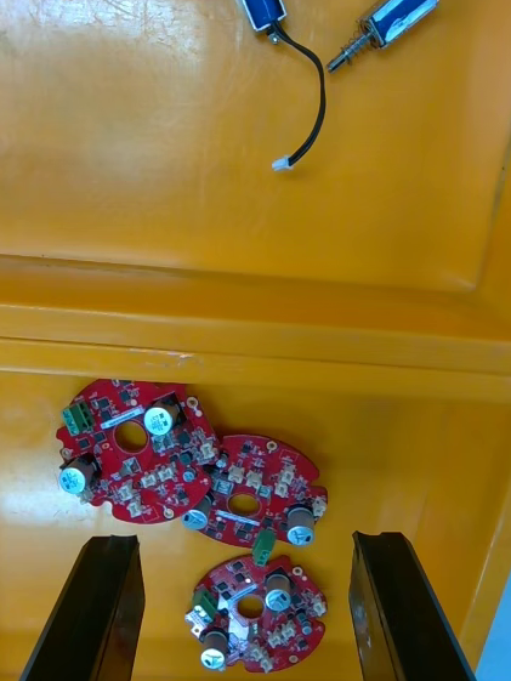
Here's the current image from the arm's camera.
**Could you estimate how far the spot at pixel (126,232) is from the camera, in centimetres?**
24.3 centimetres

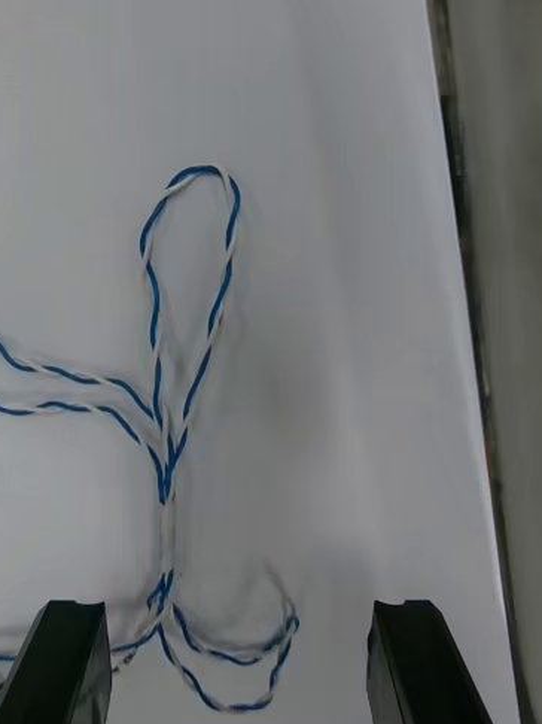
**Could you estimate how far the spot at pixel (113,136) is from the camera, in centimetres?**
11.5 centimetres

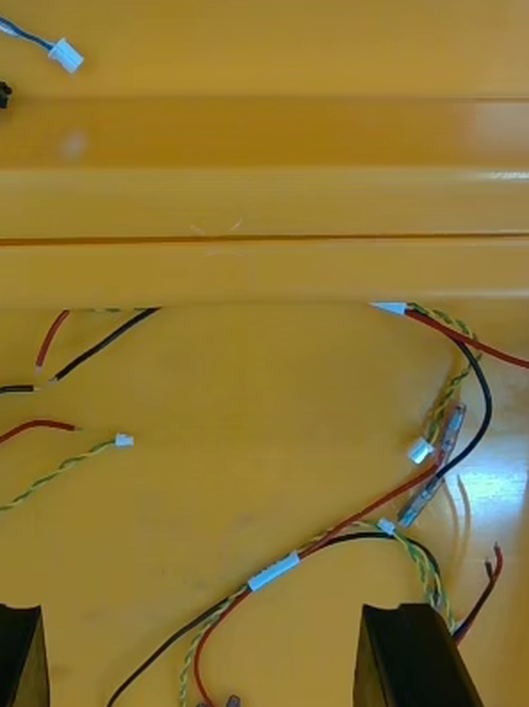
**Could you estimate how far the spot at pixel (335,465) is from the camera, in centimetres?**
26.0 centimetres

